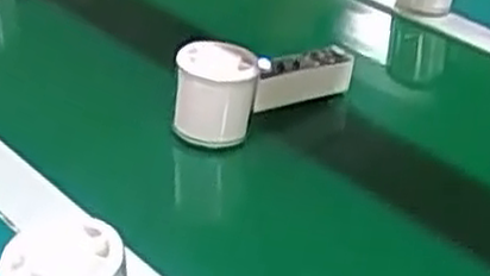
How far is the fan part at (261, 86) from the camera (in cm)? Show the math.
Edges: (176, 79), (349, 87)
True size ≈ 12.5 cm
Size in pixels = √((349 - 176)² + (87 - 79)²) = 173 px
Focal length ≈ 910 px
Depth = focal length × true size / size in pixels = 910 × 12.5 / 173 = 65.8 cm
